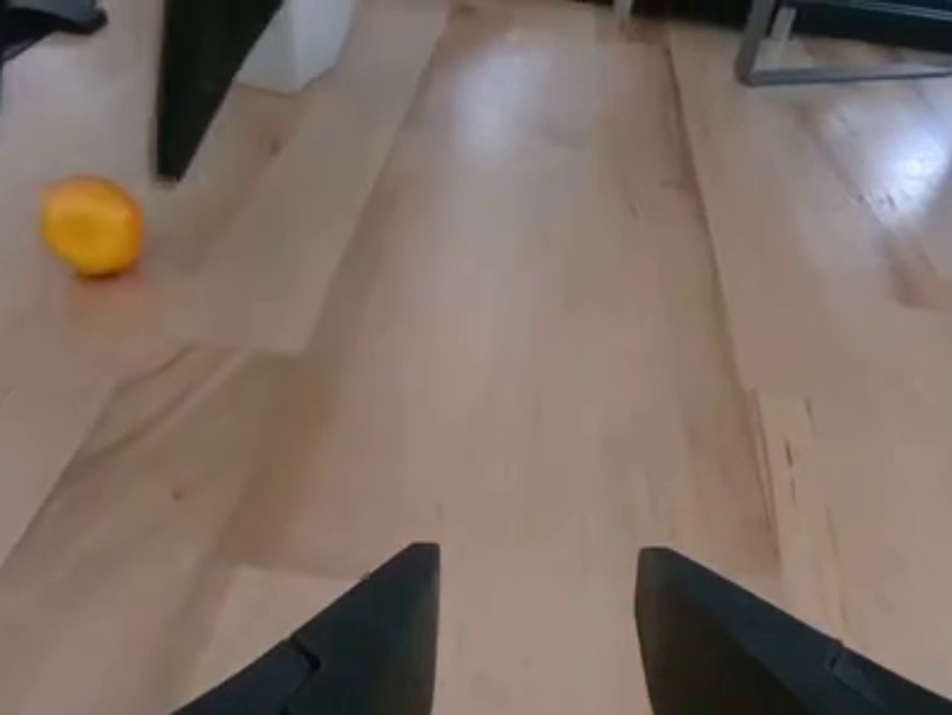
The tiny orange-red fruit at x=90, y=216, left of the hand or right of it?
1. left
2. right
1
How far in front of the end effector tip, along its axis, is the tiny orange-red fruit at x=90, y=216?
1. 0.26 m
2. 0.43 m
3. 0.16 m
3
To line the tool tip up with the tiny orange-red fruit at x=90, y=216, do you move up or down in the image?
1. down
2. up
2
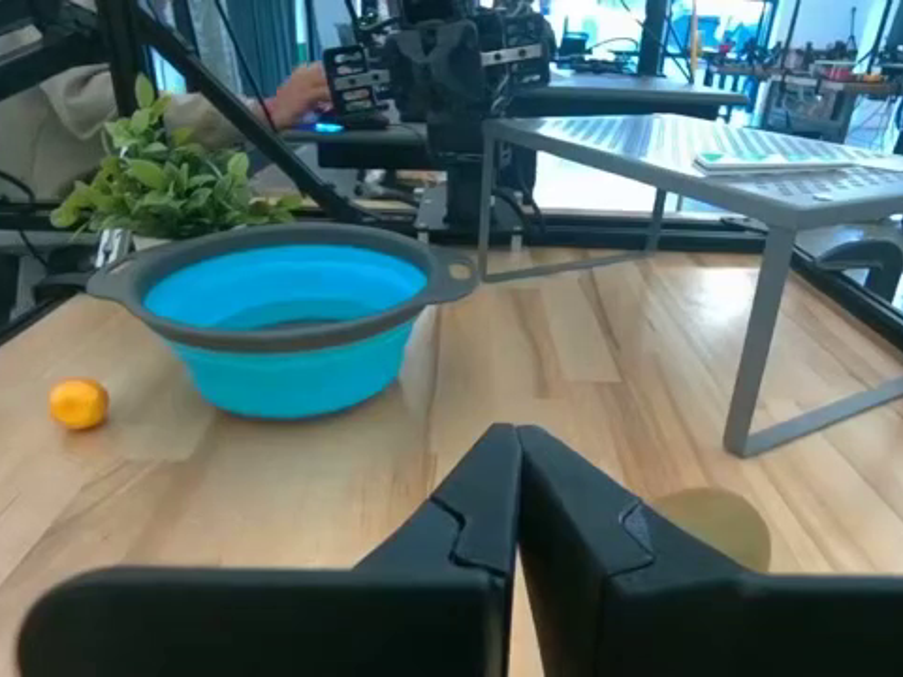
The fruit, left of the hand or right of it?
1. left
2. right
1
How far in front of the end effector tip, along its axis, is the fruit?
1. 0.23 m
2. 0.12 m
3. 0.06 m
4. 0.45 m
1
